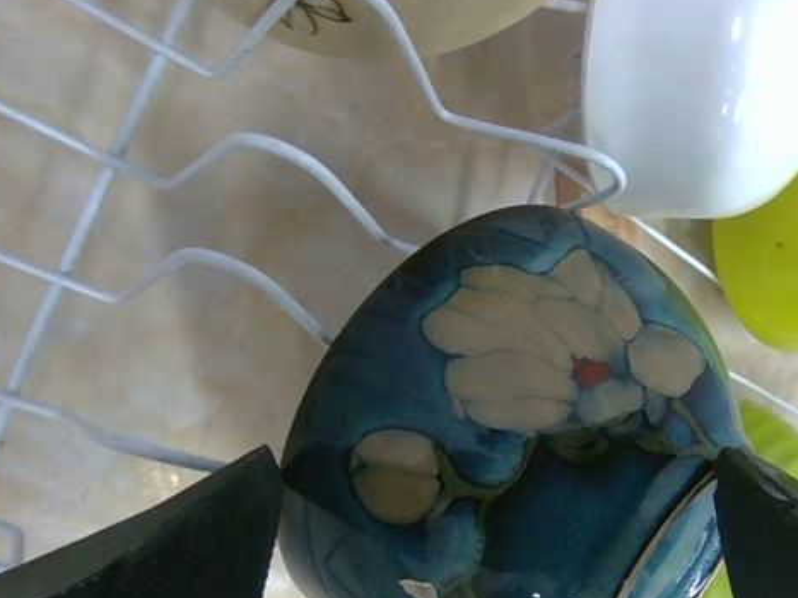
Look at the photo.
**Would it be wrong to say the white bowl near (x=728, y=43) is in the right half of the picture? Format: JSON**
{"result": "no"}

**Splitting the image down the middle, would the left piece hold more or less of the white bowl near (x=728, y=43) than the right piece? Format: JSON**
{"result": "less"}

